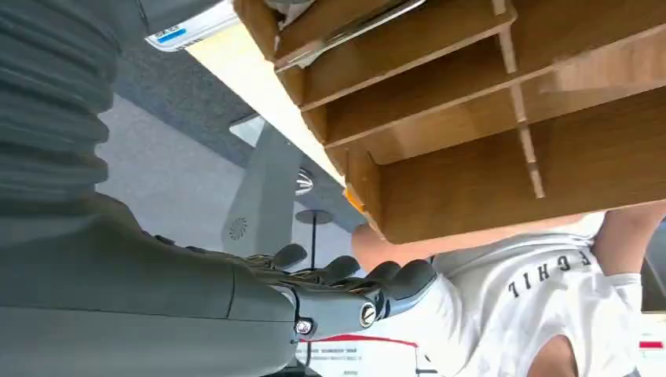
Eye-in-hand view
[request] how far away is the spot at pixel column 250, row 214 from the camera in this shot
Answer in a sentence.
[reply] It's about 130.1cm away.
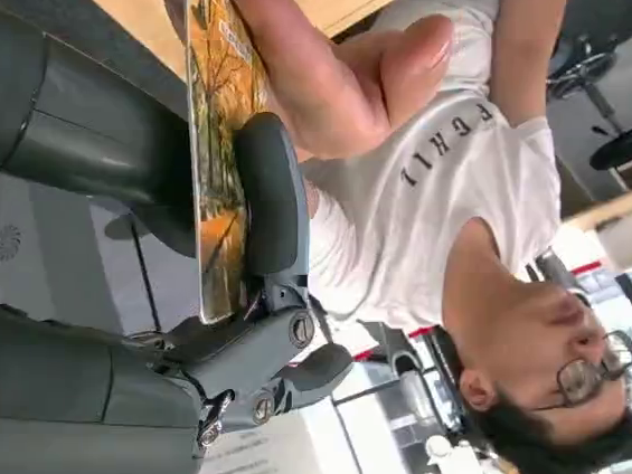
[request] how far away is the spot at pixel column 36, row 207 from the camera in this shot
Answer in a sentence.
[reply] It's about 111.0cm away.
